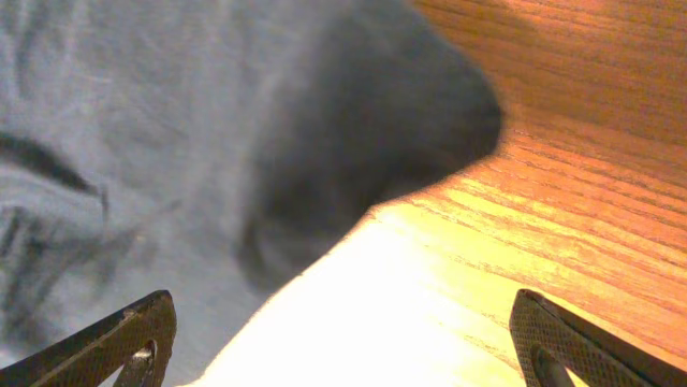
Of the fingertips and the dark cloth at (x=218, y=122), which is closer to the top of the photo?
the dark cloth at (x=218, y=122)
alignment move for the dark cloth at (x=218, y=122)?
left 6.8 centimeters, then up 2.6 centimeters
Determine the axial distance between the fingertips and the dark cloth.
11.9 centimeters
